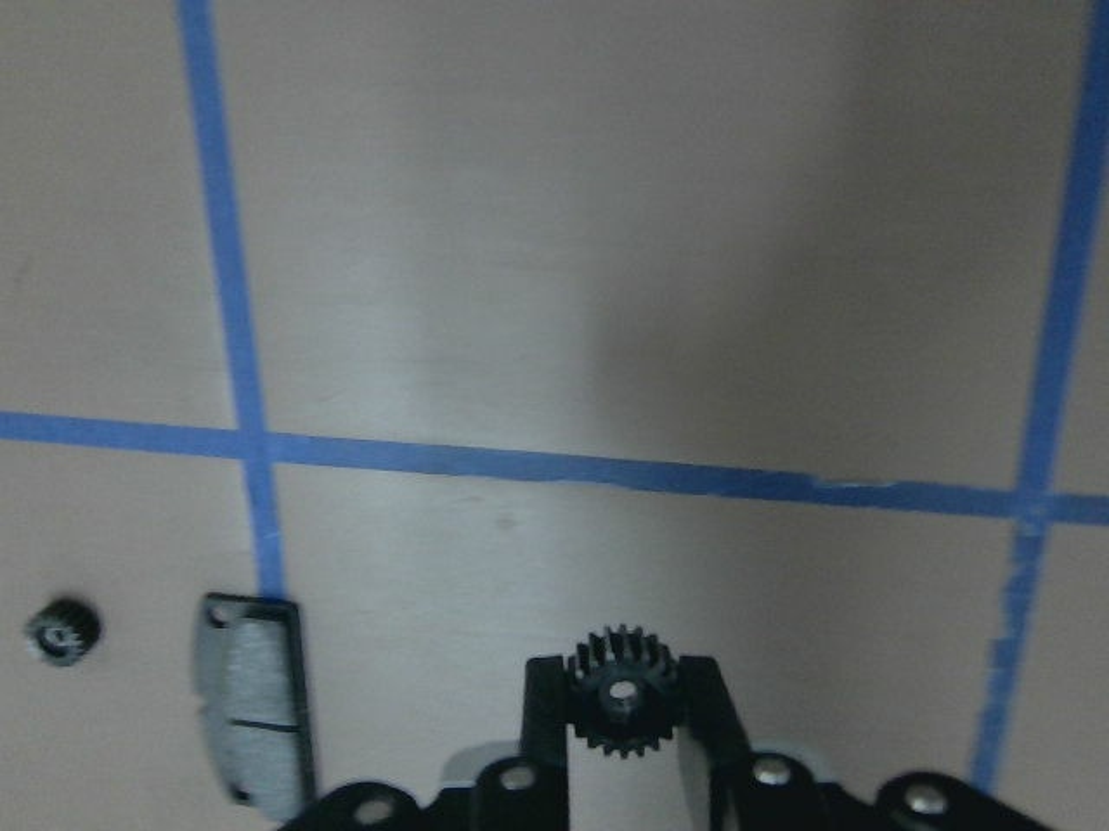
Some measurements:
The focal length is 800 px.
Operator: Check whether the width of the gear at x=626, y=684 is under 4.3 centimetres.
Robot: yes
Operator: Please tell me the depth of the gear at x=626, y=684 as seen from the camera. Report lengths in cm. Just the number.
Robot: 14.5
